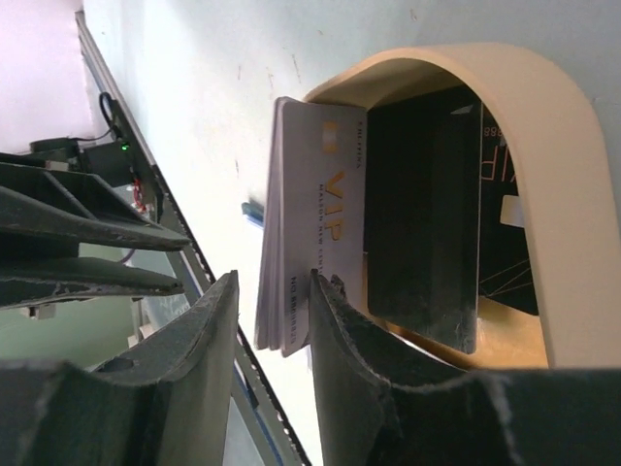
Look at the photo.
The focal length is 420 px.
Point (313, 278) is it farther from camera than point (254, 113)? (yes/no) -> no
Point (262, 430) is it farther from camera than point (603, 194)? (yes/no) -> yes
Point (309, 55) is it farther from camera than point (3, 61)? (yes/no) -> no
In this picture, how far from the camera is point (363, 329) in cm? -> 9.5 cm
